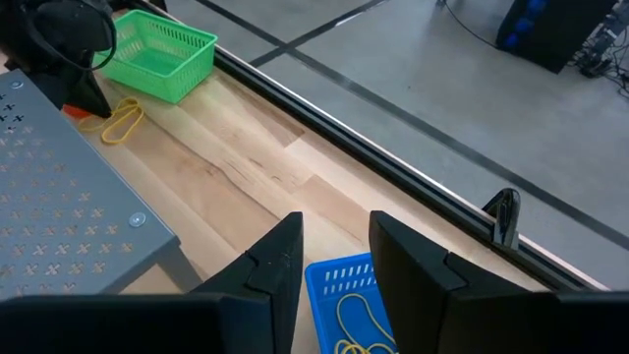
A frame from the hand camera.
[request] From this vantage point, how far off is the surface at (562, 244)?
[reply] 135.5 cm
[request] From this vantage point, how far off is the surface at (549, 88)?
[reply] 204.5 cm
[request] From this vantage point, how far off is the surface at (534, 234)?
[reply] 137.6 cm
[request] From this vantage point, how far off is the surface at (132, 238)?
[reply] 17.9 cm
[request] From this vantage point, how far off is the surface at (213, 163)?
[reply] 38.6 cm
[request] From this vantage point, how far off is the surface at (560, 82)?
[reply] 209.9 cm
